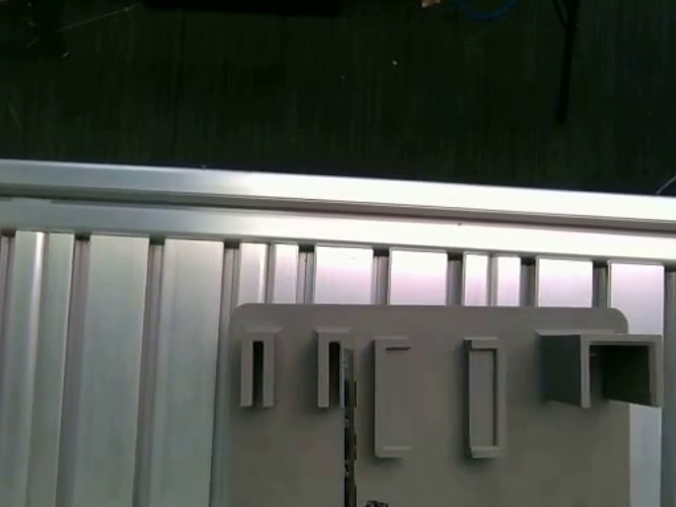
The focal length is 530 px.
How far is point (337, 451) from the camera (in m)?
0.266
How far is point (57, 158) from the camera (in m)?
1.075
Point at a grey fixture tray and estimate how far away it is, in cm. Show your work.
Location: (492, 430)
Edges: (229, 459), (627, 464)
Size in pixels = sqrt((627 - 229)^2 + (464 - 459)^2) = 398 px
True size ≈ 20.4 cm
Distance from the camera = focal length * true size / size in pixels = 530 * 20.4 / 398 = 27.2 cm
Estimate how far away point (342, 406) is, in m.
0.264
